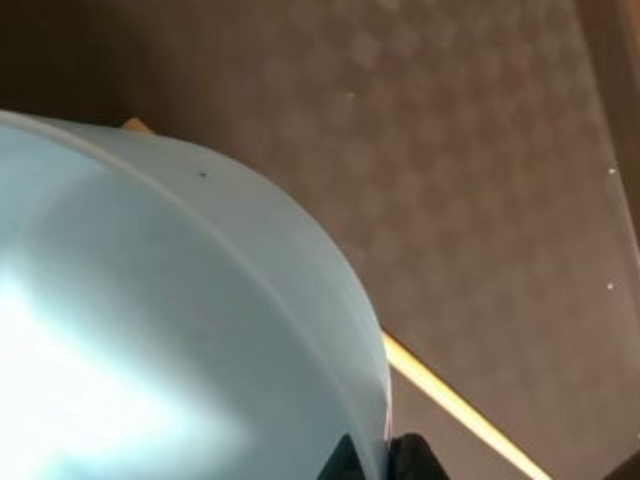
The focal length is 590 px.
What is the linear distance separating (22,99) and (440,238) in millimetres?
149

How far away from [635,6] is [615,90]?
0.050 meters

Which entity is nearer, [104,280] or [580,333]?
[104,280]

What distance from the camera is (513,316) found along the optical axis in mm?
246

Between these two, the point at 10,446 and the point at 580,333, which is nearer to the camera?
the point at 10,446

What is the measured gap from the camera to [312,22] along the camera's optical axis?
8.39 inches

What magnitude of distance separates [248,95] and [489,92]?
0.101 meters

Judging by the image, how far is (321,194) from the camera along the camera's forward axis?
0.704 ft

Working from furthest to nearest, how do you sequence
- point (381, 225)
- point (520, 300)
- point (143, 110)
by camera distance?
point (520, 300), point (381, 225), point (143, 110)

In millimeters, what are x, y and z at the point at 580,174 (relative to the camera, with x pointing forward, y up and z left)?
(260, 30, -119)

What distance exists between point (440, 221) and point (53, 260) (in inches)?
5.84

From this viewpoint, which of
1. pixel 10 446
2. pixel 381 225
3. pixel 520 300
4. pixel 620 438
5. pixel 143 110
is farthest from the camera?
pixel 620 438

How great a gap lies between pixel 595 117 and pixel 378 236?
12.5 cm

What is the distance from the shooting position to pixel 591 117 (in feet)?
0.859

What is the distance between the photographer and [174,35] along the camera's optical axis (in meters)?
0.196

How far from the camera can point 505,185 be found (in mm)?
245

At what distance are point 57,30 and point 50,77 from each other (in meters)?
0.014

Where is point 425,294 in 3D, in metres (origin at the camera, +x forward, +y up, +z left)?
(0.231, -0.022, -0.042)

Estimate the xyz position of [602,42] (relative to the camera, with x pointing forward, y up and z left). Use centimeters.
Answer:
(25.9, 8.9, -12.8)

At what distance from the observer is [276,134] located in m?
0.208

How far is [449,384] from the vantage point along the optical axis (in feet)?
0.770

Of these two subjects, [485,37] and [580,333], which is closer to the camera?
[485,37]

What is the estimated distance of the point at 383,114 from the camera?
0.733 feet
